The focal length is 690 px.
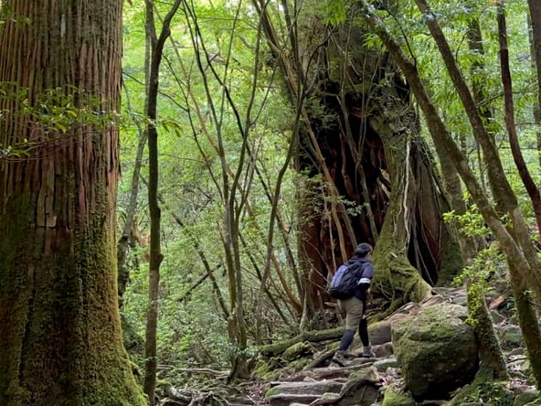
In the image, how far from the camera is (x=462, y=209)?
24.8 feet

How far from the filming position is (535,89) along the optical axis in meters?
6.65

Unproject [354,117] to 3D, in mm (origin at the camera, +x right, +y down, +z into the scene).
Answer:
(1750, -1778, 14450)

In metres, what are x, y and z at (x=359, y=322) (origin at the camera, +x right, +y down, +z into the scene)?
(1.32, 1.77, 10.15)

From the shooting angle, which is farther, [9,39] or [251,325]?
[251,325]

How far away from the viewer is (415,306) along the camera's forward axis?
1069cm

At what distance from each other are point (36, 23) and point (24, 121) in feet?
2.26

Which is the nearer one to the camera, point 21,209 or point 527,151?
point 21,209

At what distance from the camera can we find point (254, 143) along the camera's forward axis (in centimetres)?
1354

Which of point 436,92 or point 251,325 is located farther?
point 251,325

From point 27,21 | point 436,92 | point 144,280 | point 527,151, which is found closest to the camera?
point 27,21

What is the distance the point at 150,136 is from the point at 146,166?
8690 millimetres

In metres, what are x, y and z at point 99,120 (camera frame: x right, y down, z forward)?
(-1.02, -0.49, 4.45)

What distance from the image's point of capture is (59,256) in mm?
4622

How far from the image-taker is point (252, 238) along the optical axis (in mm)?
14906

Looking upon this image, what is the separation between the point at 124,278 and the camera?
870 centimetres

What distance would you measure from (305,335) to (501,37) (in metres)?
7.67

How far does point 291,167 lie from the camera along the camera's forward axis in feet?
48.2

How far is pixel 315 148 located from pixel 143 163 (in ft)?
12.6

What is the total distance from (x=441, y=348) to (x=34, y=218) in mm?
4093

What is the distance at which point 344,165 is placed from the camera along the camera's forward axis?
1450 cm

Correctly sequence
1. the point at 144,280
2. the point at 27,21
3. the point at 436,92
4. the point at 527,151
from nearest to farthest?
the point at 27,21, the point at 436,92, the point at 144,280, the point at 527,151

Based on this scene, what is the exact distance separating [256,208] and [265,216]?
1.22 m
